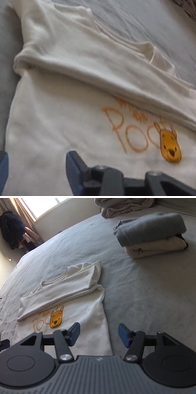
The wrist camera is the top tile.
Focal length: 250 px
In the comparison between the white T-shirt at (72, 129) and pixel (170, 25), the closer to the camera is the white T-shirt at (72, 129).
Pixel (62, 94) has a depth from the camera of 246 mm.
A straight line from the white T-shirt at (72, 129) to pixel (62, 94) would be 39 mm long.
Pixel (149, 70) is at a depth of 388 mm.
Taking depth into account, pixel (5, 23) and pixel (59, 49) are 69 mm apart.
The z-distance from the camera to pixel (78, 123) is 239 mm.
